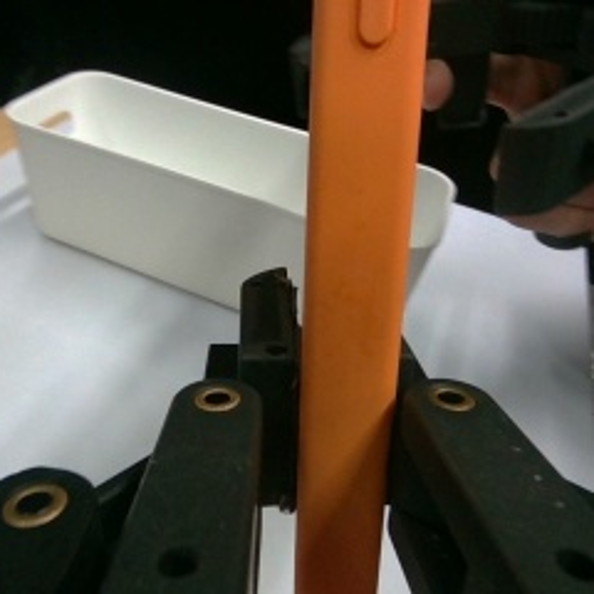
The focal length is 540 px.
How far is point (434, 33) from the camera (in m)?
0.181
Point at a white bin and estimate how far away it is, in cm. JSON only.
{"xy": [167, 179], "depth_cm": 31.1}
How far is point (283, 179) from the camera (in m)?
0.383
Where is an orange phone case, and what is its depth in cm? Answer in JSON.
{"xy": [370, 30], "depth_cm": 6.2}
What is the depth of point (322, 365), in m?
0.075
